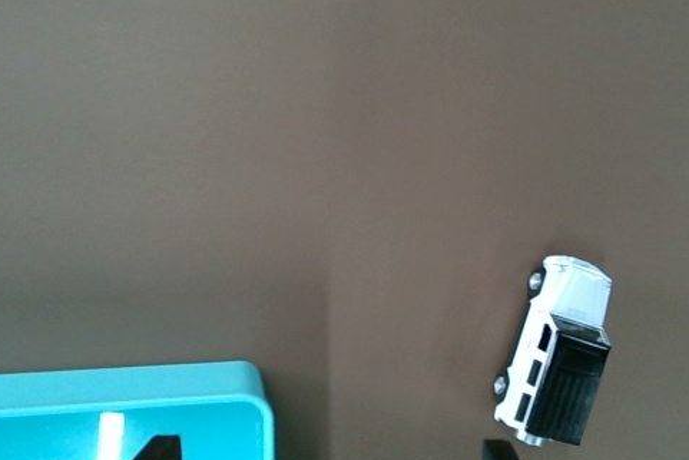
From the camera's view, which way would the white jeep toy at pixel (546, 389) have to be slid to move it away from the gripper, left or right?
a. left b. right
b. right
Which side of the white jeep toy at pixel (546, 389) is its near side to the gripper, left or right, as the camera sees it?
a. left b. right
a. left
